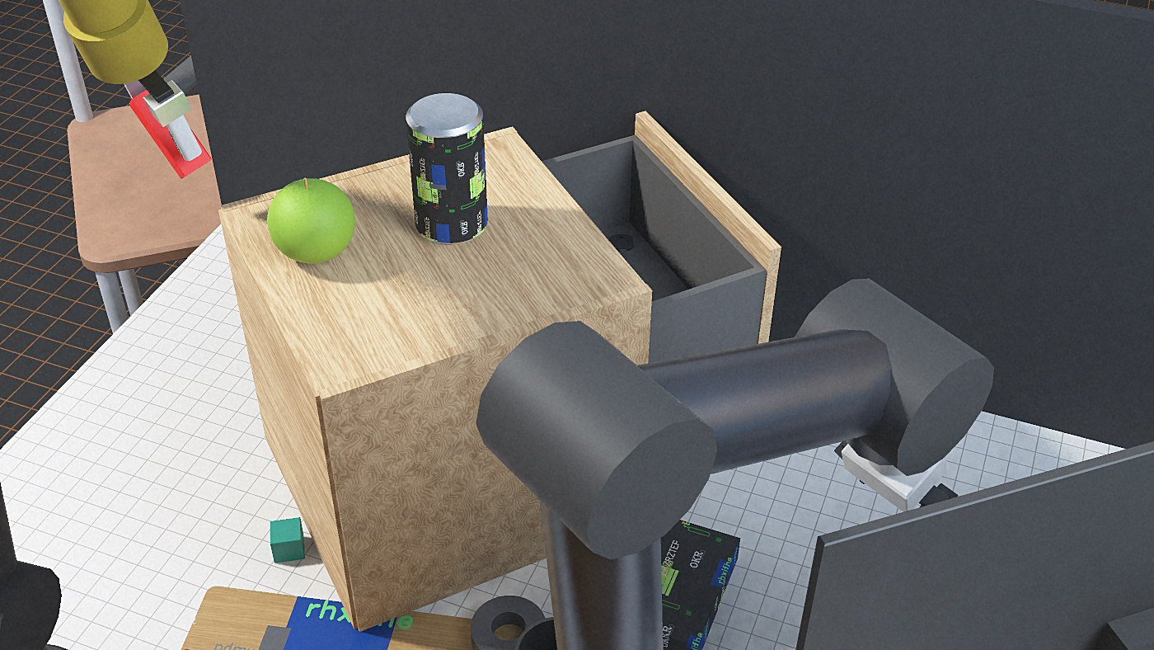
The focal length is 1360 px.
The range from the camera to the key at (622,243) is 1.5 m.
The range from the camera to the spot at (253,422) is 1.5 m.
The range from the camera to the can at (447,167) is 1.2 m.
The range from the camera to the block at (287,539) is 1.3 m.
